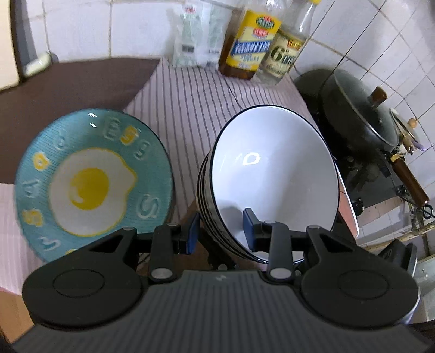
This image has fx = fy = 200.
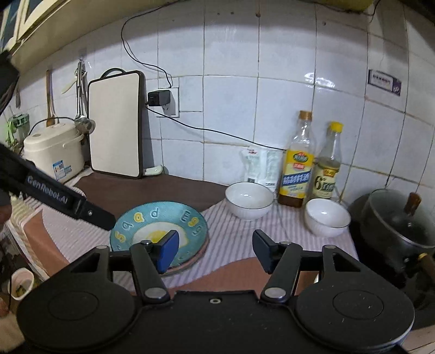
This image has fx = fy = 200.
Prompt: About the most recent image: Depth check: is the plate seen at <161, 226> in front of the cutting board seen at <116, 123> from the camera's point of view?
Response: yes

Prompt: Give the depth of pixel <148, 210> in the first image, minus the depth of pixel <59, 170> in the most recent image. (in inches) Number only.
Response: -15.3

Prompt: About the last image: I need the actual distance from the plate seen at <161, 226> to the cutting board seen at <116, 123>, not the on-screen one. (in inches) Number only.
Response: 16.9

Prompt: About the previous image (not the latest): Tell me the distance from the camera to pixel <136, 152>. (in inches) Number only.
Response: 9.1

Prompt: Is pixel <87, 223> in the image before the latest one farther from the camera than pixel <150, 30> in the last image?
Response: no

